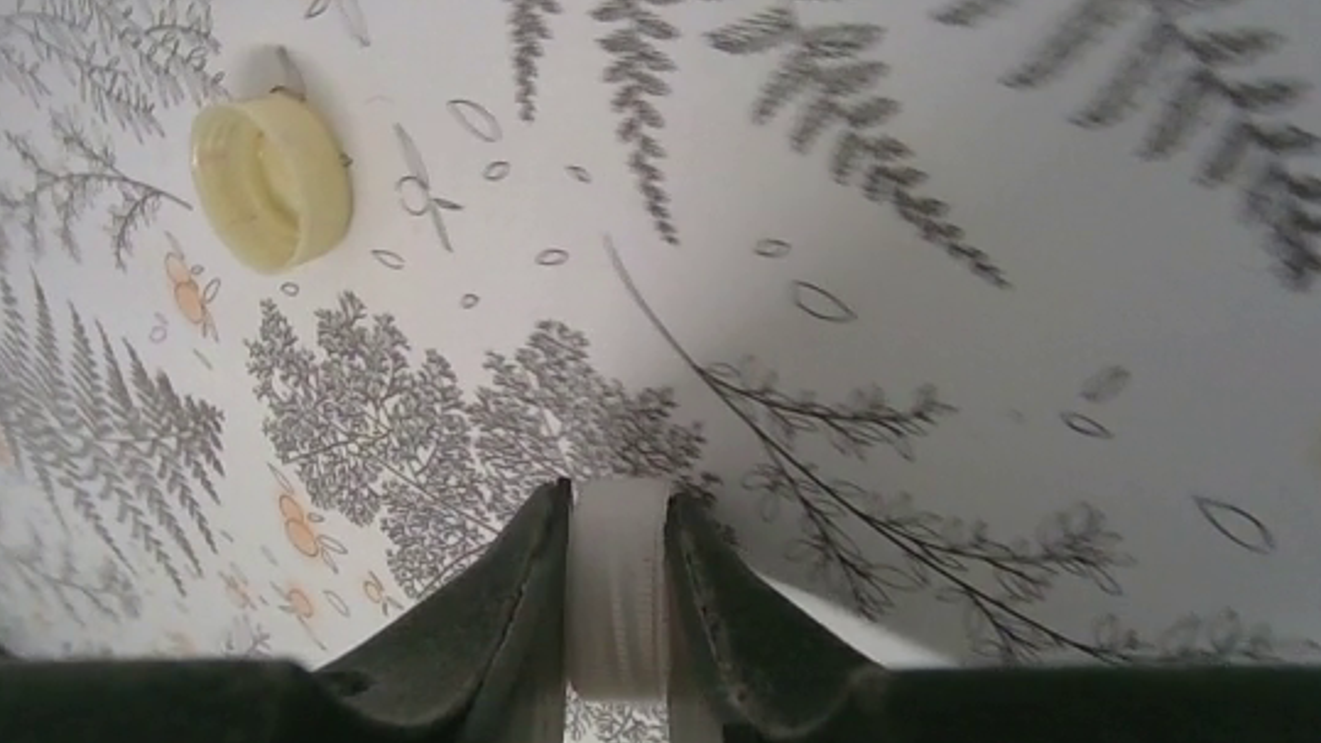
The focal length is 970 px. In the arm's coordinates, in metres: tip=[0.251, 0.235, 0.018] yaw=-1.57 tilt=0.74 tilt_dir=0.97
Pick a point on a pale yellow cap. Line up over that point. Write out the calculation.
Pale yellow cap: pixel (265, 202)
Where the gripper would land: (641, 488)
Error right in the image ≈ -0.084 m
Error up in the image ≈ 0.033 m
Image right, in the arm's axes = (cos(yaw), sin(yaw)) = (cos(-1.57), sin(-1.57)) = (0.001, -1.000)
Image up, in the arm's axes = (-sin(yaw), cos(yaw)) = (1.000, 0.001)
Move = error right · image right + error up · image up = -0.084 · (0.001, -1.000) + 0.033 · (1.000, 0.001) = (0.033, 0.084) m
Target = tip + move = (0.251, 0.235) + (0.033, 0.084) = (0.284, 0.319) m
Length of the move = √(0.033² + 0.084²) = 0.090 m
Lined up already (within 0.02 m)? 0.090 ≥ 0.02, so no
